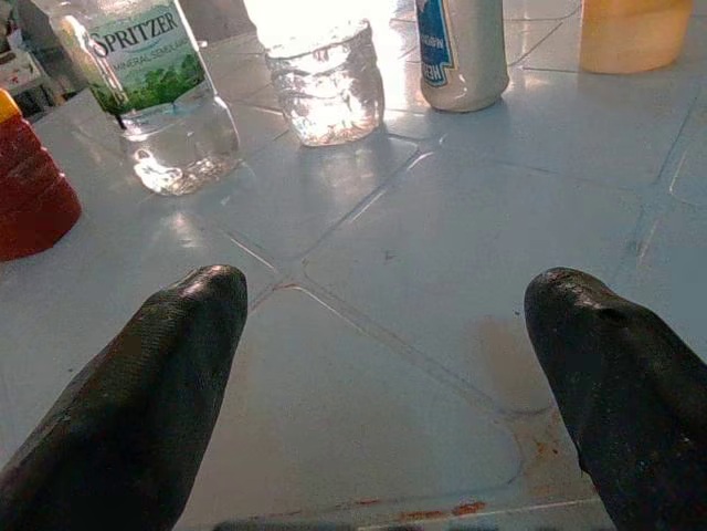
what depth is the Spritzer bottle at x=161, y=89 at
22.3 centimeters from the camera.
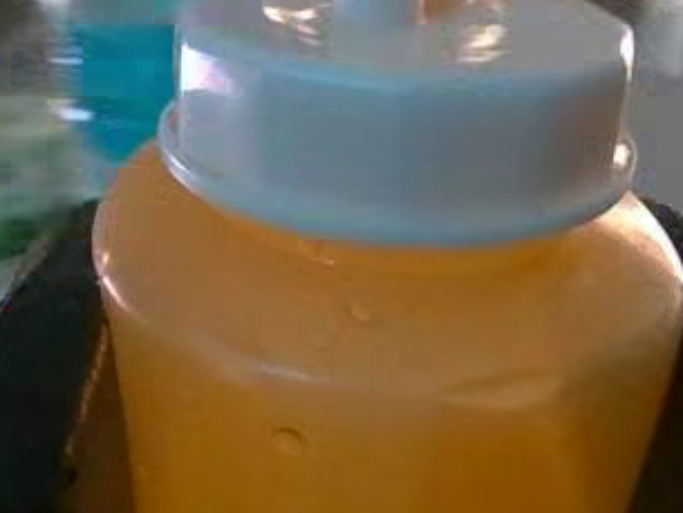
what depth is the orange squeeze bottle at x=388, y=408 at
5.9 centimeters from the camera.
